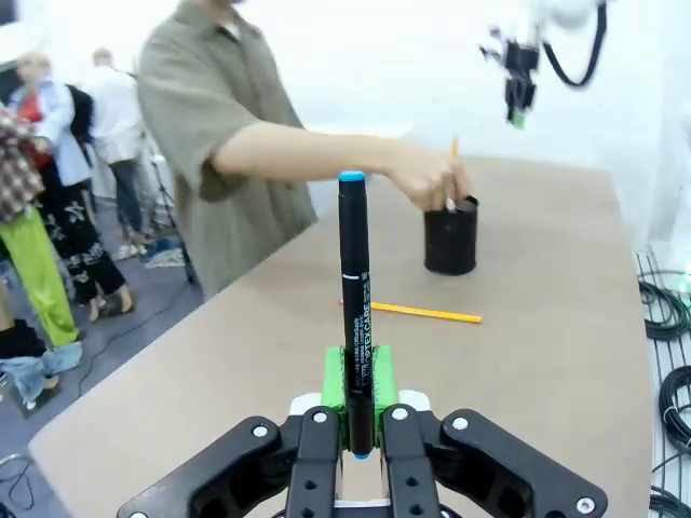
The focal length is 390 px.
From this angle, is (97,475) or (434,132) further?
(434,132)

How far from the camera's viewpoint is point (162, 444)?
12.89 inches

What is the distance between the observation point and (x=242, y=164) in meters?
0.535

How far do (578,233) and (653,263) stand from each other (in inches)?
12.66

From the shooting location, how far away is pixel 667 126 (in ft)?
4.132

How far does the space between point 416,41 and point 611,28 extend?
983 mm

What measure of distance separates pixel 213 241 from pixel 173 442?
489 mm

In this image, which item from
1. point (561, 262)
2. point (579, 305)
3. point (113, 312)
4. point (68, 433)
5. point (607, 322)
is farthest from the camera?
point (113, 312)

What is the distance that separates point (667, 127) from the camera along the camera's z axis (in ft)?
4.144

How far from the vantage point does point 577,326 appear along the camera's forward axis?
0.411 m

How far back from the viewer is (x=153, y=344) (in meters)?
0.461

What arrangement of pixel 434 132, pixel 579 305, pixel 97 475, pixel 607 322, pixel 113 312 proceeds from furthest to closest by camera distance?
pixel 113 312 > pixel 434 132 > pixel 579 305 > pixel 607 322 > pixel 97 475

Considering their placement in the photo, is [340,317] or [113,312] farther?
[113,312]

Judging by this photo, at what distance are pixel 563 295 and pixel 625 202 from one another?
156.0 centimetres

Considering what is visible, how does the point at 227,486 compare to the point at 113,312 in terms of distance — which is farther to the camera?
the point at 113,312

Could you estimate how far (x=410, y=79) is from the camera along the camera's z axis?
1.860 m

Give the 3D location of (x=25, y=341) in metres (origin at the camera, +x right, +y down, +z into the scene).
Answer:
(-1.723, 0.416, 1.573)

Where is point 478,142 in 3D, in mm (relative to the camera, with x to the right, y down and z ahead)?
(680, -617, 1846)

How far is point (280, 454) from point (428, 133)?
2.066 m

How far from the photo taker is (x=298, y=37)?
202.3cm

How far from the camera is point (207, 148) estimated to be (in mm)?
532

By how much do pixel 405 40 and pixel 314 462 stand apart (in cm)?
208.4

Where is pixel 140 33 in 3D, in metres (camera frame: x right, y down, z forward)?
(-1.638, -1.851, 2.450)
